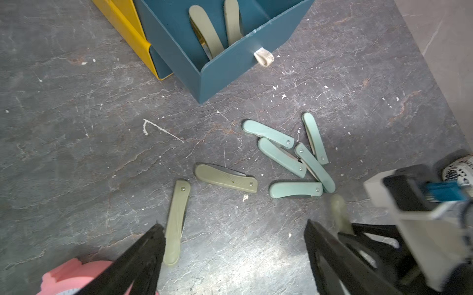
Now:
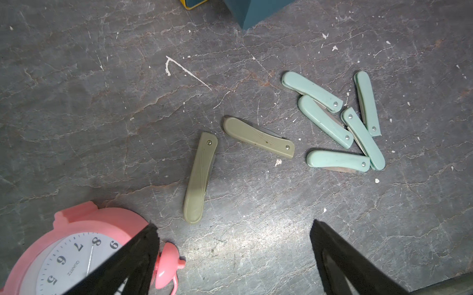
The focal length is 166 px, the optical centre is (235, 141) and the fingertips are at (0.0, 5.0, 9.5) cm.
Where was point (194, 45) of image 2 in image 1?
[167, 107]
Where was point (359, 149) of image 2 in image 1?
[313, 177]
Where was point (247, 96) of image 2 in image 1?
[214, 143]
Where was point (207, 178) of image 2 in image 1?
[182, 220]
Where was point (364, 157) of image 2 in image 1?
[317, 183]
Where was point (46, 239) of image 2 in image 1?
out of view
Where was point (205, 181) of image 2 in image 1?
[180, 223]
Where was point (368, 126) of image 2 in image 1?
[317, 156]
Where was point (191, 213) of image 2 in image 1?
[169, 255]
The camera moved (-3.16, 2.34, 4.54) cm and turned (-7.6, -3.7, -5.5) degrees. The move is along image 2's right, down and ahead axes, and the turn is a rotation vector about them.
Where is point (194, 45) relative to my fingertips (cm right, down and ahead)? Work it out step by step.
Same point in image 1: (167, 107)
Lens distortion: small, but non-square pixels can throw off triangulation
Depth ≈ 22.2 cm
Right of the camera ≈ -5.5 cm
Down from the camera ≈ -12.0 cm
Offset = (right, down, depth) − fingertips = (-5.5, -12.0, 22.2) − (0.0, 5.0, 9.5) = (-5.5, -17.0, 12.7) cm
If I closed now, would that point be between the fingertips? no
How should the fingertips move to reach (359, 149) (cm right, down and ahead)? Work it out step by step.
Same point in image 1: (313, 177)
Lens distortion: small
Corrected for the turn = (313, 177) rotated by (7.6, 3.7, 5.5) degrees = (322, 163)
Shift in x = 322 − 359 = -37 px
Pixels from centre = 322 − 235 = 87 px
Depth = (focal length × move right − pixels from centre × move ahead) ÷ shift = (166 × (-3.16) − 87 × 4.54) ÷ (-37) = (-524.56 − 394.98) ÷ (-37) = -919.54 ÷ (-37) = 24.9 cm
Right of the camera = (x − centre x) × depth ÷ focal length = (359 − 235) × 24.9 ÷ 166 = 18.6 cm
Down from the camera = (y − centre y) × depth ÷ focal length = (149 − 141) × 24.9 ÷ 166 = 1.2 cm
Offset = (right, down, depth) − fingertips = (18.6, 1.2, 24.9) − (0.0, 5.0, 9.5) = (18.6, -3.8, 15.4) cm
If I closed now, would that point be between the fingertips? no
